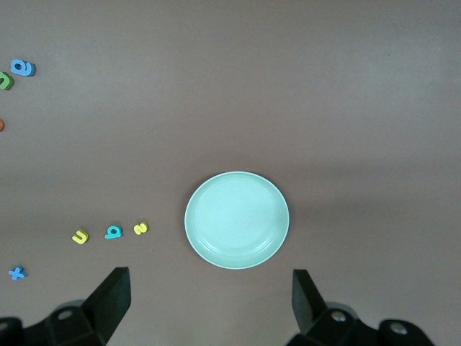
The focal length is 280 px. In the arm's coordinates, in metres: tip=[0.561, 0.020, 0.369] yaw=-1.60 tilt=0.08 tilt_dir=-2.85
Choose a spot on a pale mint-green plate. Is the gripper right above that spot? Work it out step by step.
Pale mint-green plate: pixel (238, 216)
Going straight down, the gripper lands at: (219, 167)
Gap right in the image ≈ 0.035 m
Gap up in the image ≈ -0.098 m
Image right, in the arm's axes = (cos(yaw), sin(yaw)) = (cos(-1.60), sin(-1.60)) = (-0.029, -1.000)
Image up, in the arm's axes = (-sin(yaw), cos(yaw)) = (1.000, -0.029)
Move = gap right × image right + gap up × image up = 0.035 × (-0.029, -1.000) + (-0.098) × (1.000, -0.029) = (-0.099, -0.032) m
Goal = tip + move = (0.561, 0.020) + (-0.099, -0.032) = (0.462, -0.012) m
Distance to move = √((-0.099)² + (-0.032)²) = 0.104 m
Lined up (within 0.02 m)? 0.104 ≥ 0.02, so no
